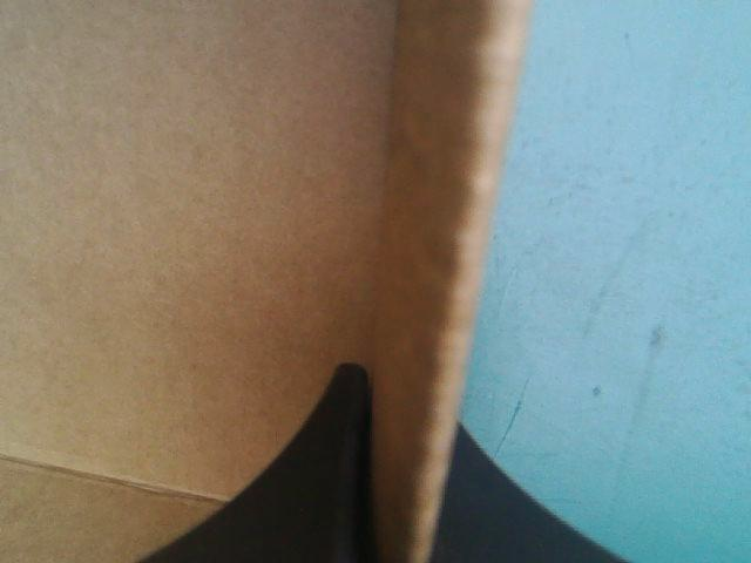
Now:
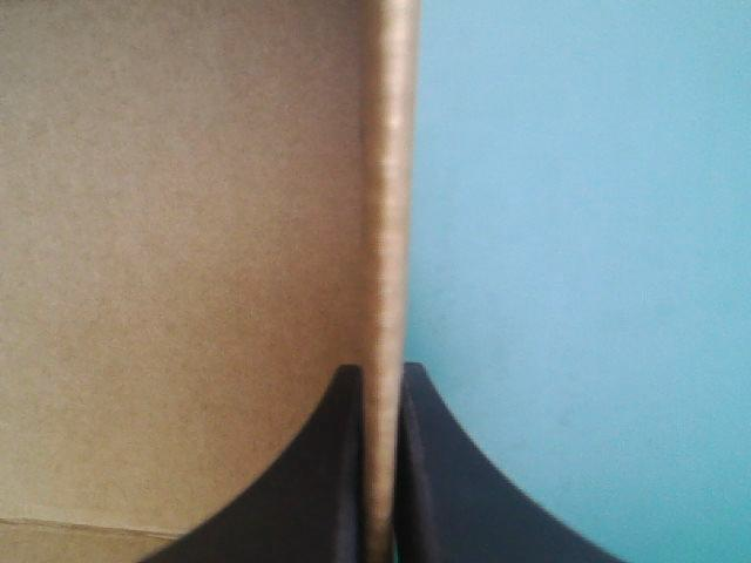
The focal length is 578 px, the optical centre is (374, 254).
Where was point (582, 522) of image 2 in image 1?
out of view
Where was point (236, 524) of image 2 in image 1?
on the gripper
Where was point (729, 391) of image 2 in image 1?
out of view
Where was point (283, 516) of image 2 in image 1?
on the gripper
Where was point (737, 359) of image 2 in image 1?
out of view
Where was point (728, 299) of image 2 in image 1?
out of view
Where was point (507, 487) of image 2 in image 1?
on the gripper
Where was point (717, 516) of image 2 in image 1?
out of view
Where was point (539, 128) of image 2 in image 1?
out of view
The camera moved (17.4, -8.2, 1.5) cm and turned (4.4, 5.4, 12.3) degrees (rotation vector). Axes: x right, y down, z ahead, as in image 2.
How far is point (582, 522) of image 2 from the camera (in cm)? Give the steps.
Match in image 1: out of view, so can't triangulate
Depth ≈ 27.0 cm
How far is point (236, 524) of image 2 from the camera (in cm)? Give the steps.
Match in image 1: it moves with the camera, so can't triangulate
Depth ≈ 6.6 cm
